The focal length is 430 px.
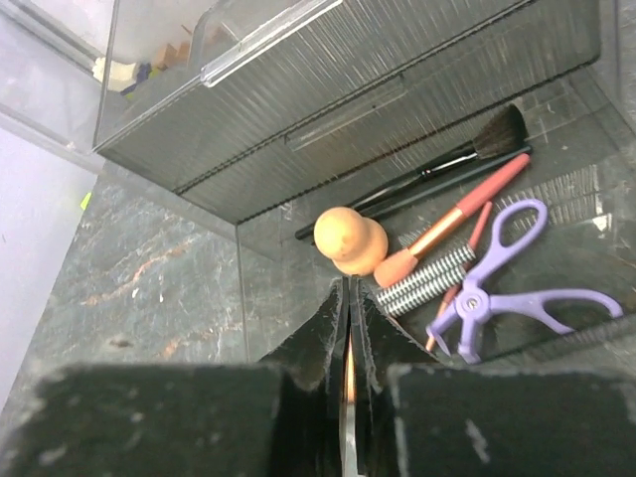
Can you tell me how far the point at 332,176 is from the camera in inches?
10.32

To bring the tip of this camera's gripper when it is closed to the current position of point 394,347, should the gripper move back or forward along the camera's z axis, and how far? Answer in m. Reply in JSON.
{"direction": "back", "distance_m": 0.064}

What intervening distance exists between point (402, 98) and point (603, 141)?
126mm

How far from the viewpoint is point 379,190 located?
29.3cm

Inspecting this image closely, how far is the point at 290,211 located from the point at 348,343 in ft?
0.899

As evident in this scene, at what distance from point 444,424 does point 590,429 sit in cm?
1.1

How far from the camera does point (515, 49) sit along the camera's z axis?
186mm

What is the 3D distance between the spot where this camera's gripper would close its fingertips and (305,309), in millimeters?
170

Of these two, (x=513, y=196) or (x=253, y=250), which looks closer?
(x=513, y=196)

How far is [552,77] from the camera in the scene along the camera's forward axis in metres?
0.202

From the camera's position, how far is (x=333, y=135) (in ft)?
0.746

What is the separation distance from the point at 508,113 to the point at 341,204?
0.132 metres

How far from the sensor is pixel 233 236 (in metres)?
0.397

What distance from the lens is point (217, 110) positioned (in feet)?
0.678

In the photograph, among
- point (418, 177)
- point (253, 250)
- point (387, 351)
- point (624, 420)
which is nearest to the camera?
point (624, 420)

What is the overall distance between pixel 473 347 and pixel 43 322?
52.8cm

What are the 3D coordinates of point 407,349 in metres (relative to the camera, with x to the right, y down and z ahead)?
(0.018, 0.022, 0.084)

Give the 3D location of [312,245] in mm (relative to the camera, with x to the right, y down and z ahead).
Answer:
(-3, 6, 329)

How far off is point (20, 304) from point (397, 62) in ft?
2.054

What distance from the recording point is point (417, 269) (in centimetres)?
26.7

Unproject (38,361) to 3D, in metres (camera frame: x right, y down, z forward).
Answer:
(-0.318, 0.140, 0.516)

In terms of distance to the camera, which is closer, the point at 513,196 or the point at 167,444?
the point at 167,444

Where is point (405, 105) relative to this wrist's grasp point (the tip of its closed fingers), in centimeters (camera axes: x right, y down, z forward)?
(3.3, -8.4, 6.2)

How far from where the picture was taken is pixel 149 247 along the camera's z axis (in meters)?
0.470

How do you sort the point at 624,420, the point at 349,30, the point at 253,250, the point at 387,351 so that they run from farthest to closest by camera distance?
the point at 253,250, the point at 349,30, the point at 387,351, the point at 624,420

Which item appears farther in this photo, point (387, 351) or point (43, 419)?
point (387, 351)

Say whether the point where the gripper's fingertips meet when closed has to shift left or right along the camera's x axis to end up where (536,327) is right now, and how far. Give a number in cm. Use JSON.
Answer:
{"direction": "right", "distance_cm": 10.4}
